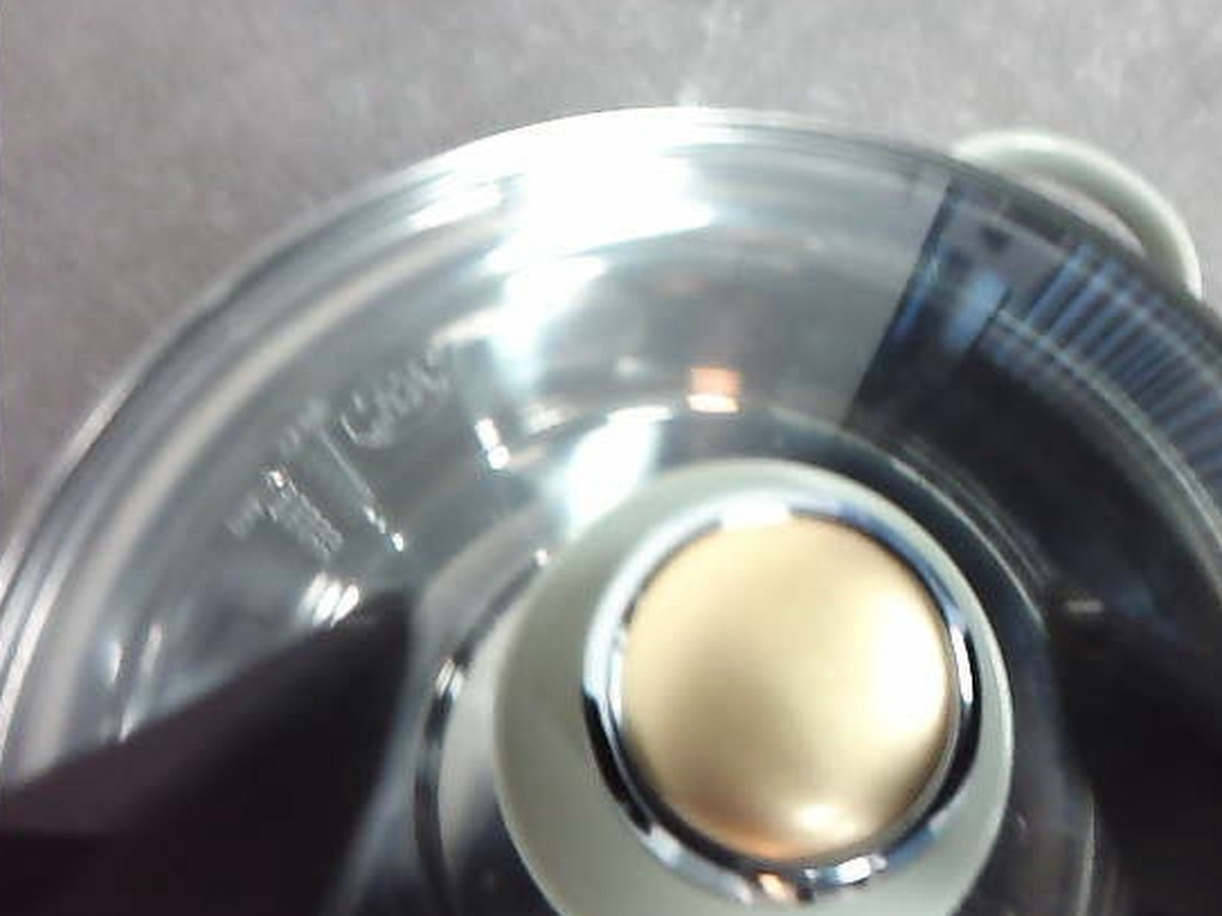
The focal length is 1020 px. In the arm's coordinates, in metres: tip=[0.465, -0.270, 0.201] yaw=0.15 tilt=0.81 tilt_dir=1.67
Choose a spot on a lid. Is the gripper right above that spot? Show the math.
Lid: pixel (466, 390)
Spot straight below the gripper: (724, 615)
Offset right in the picture ≈ -0.052 m
Offset up in the picture ≈ 0.068 m
Picture right, in the arm's axes = (cos(yaw), sin(yaw)) = (cos(0.15), sin(0.15)) = (0.989, 0.149)
Picture up, in the arm's axes = (-sin(yaw), cos(yaw)) = (-0.149, 0.989)
Move = offset right * picture right + offset up * picture up = -0.052 * (0.989, 0.149) + 0.068 * (-0.149, 0.989) = (-0.062, 0.060) m
Goal = tip + move = (0.465, -0.270) + (-0.062, 0.060) = (0.403, -0.210) m
Length of the move = sqrt((-0.062)^2 + 0.060^2) = 0.086 m
Lined up (within 0.02 m)? 0.086 >= 0.02, so no
